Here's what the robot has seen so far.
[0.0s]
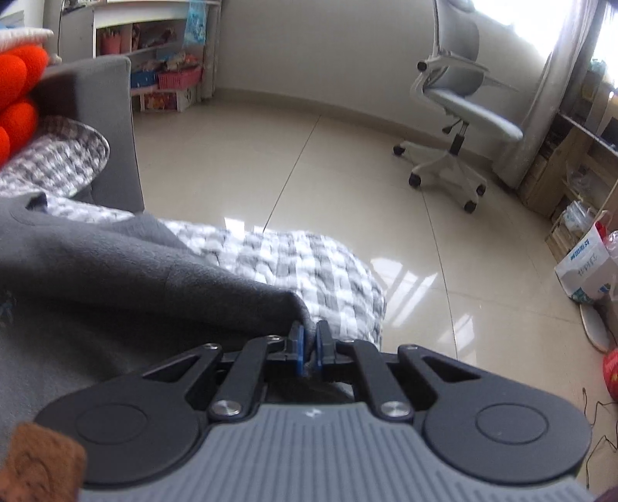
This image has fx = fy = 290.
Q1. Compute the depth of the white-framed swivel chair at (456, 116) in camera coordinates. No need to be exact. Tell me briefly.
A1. 100 cm or so.

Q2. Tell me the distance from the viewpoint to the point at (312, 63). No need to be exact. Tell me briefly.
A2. Approximately 147 cm.

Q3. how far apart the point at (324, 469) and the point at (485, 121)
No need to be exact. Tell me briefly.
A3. approx 125 cm

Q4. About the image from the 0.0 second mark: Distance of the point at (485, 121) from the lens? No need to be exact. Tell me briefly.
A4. I'd say 90 cm.

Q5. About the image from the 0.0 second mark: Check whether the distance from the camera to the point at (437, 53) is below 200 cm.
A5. Yes

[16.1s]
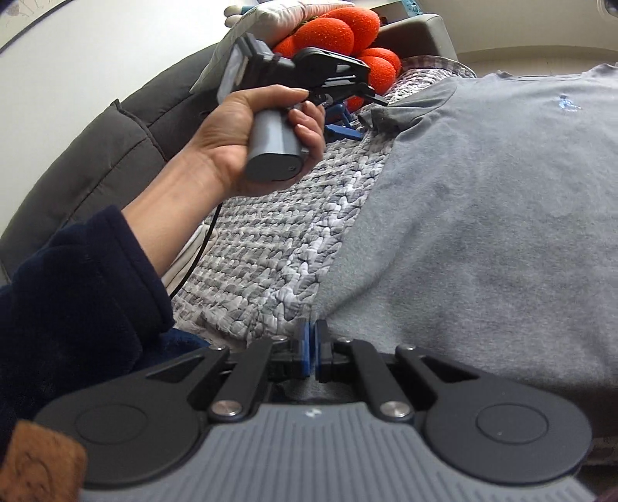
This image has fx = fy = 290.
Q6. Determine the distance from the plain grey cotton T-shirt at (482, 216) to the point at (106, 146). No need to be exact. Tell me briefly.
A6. 80 cm

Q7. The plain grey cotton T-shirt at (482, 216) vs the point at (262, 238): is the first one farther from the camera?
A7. No

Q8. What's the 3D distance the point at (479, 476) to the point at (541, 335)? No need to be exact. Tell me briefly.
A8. Just about 11 cm.

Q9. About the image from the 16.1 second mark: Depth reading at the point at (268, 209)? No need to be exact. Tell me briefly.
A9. The depth is 41 cm.

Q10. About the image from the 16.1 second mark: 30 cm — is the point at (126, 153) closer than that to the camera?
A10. No

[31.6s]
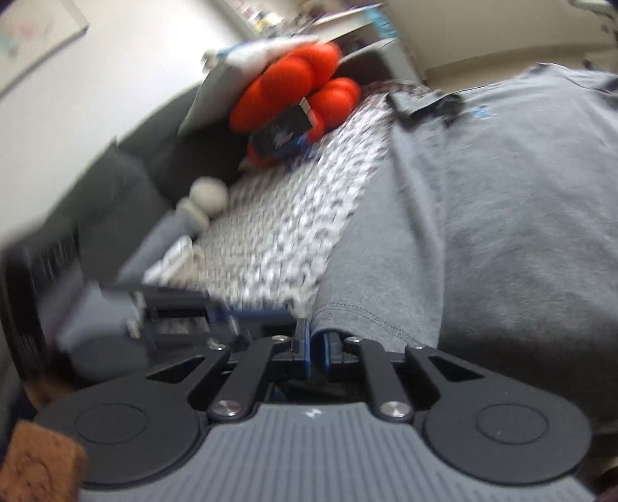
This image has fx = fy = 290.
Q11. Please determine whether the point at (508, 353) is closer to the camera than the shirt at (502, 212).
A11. Yes

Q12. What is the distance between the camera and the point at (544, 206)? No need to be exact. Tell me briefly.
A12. Maybe 17 cm.

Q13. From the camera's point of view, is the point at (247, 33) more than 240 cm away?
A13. No

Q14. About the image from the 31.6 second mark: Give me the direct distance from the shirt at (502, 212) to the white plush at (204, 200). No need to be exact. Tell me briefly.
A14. Roughly 65 cm in a straight line.

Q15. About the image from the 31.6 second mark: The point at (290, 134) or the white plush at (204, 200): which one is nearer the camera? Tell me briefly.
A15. Closer: the point at (290, 134)

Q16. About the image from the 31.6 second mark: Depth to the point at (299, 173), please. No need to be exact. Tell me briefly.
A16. About 60 cm from the camera.

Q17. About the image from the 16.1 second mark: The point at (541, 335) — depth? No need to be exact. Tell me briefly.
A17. Maybe 10 cm.

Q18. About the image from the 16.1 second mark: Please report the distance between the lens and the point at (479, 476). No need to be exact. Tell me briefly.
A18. That's 3 cm.

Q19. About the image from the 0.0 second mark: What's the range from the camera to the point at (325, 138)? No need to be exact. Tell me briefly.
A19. Maybe 142 cm.

